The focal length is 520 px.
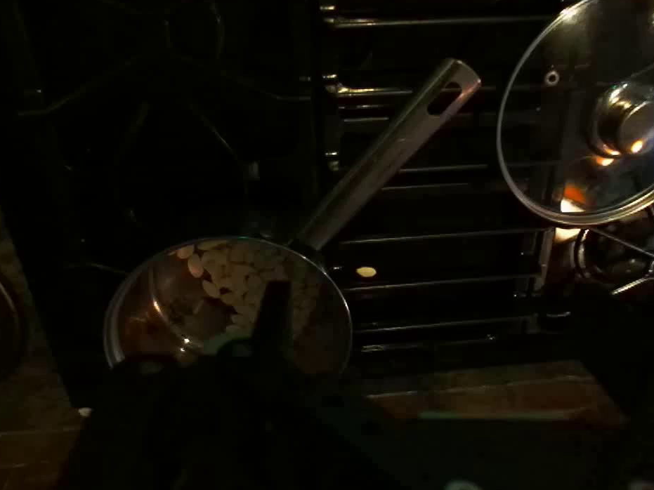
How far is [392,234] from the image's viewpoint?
0.466 m

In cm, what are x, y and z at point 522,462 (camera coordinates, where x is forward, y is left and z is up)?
(8.5, -3.2, -3.6)

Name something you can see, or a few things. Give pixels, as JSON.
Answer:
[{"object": "glass lid", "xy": [613, 107]}]

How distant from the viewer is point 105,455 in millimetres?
84

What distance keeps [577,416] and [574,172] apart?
0.305 metres

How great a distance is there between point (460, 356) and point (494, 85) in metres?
0.307

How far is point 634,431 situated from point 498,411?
567mm

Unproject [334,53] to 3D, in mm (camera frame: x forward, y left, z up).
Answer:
(400, -5, 149)

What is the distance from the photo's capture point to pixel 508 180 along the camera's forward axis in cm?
43.1

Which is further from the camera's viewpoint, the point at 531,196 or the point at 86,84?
the point at 531,196

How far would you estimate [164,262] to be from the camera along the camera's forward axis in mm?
440

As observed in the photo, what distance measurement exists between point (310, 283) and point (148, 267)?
136mm

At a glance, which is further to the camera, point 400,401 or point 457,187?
point 400,401

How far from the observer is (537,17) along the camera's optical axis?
0.391 m

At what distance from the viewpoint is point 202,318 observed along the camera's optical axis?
46.6 cm

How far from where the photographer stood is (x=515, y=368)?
644 mm

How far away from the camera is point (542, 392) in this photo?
62.4 cm
